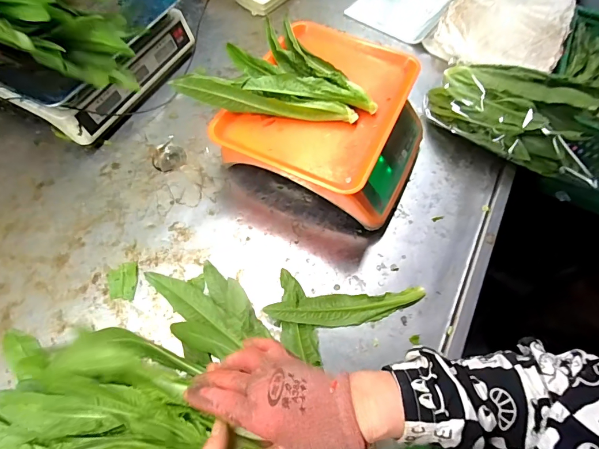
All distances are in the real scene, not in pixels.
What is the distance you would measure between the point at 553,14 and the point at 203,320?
940mm

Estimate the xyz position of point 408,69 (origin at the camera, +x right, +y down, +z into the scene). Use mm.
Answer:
(174, -246, 570)

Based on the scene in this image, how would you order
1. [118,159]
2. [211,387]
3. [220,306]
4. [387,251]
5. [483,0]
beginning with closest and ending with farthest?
[211,387]
[220,306]
[387,251]
[118,159]
[483,0]

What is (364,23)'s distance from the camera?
791 mm

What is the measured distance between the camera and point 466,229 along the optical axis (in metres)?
0.576

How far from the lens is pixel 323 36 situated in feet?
1.928

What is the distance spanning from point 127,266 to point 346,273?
12.98 inches

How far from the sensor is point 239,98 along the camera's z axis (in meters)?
0.497

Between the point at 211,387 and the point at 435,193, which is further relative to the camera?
the point at 435,193

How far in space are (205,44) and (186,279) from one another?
0.509 metres

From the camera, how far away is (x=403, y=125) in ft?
1.972

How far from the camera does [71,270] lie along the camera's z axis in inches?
21.05

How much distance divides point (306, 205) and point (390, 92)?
0.219 m

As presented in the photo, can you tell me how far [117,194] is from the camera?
23.20 inches

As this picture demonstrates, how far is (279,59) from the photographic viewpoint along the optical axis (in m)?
0.564

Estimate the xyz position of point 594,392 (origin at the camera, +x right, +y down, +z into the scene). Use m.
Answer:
(0.226, 0.129, 0.274)

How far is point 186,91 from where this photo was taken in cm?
48.2

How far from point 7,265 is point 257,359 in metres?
0.441

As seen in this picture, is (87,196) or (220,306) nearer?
(220,306)

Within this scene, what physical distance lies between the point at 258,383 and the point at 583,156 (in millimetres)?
839

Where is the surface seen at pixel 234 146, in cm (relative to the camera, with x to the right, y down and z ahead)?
(-9.0, -10.8, 49.7)

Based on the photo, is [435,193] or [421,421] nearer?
[421,421]

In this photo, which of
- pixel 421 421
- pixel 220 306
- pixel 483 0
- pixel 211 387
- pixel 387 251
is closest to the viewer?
pixel 421 421
